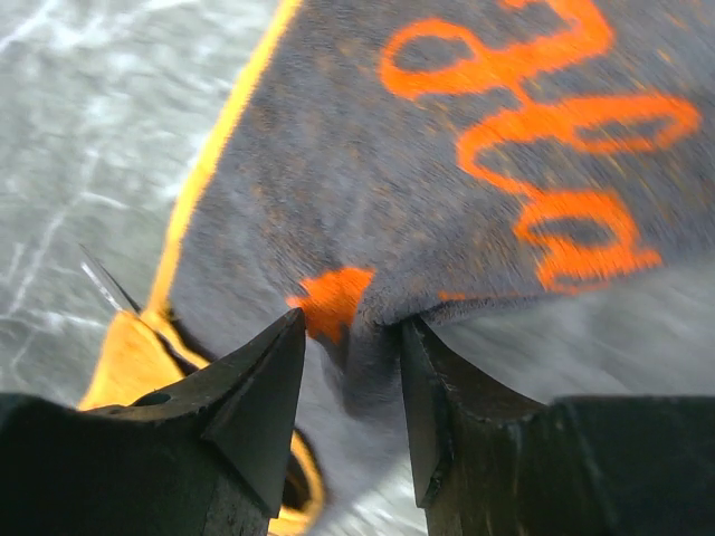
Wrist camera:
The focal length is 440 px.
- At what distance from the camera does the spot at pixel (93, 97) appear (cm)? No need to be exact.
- 18 cm
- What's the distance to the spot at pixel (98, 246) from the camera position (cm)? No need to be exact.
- 21 cm
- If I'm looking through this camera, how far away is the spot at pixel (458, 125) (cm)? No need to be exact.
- 12 cm
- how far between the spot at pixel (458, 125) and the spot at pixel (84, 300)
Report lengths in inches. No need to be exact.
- 8 in
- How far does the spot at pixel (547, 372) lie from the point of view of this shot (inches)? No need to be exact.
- 5 in
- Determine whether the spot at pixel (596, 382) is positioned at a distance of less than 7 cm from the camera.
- no
